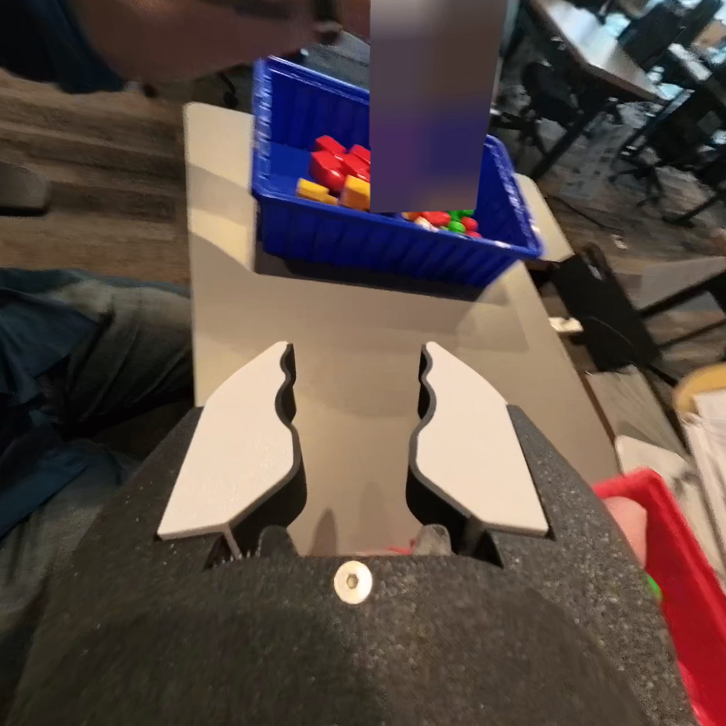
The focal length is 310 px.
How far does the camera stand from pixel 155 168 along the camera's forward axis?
1391 millimetres

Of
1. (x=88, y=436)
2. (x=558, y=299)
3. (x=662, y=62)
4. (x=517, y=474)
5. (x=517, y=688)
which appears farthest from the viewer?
(x=662, y=62)

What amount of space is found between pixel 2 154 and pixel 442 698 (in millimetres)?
1989

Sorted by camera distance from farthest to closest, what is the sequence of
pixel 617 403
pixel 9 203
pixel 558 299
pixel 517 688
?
pixel 558 299, pixel 617 403, pixel 9 203, pixel 517 688

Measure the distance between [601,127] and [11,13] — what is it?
9.692ft

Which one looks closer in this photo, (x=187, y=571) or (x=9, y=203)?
(x=187, y=571)

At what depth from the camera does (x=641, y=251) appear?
9.046ft

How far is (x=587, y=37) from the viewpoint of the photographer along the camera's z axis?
6.040ft

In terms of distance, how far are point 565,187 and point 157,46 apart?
9.427 ft

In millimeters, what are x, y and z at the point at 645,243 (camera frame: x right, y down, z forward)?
(2606, -1105, 2866)

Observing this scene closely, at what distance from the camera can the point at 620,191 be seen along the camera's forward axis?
3.183 meters

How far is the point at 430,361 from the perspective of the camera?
111 mm

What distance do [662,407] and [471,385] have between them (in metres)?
2.488

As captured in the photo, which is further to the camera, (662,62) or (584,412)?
(662,62)

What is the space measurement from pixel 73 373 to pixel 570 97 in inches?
130.68

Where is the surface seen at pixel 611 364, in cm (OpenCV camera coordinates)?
(46.0, 0.2, 57.4)

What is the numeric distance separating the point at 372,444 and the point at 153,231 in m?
1.406

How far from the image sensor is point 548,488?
0.068 m

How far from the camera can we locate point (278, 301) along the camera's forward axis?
39.3cm

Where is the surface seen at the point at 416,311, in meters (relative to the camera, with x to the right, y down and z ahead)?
(0.080, -0.079, 0.467)

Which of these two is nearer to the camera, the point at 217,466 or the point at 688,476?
the point at 217,466

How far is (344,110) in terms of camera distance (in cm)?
48.6

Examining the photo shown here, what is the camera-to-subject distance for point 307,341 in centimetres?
38.4
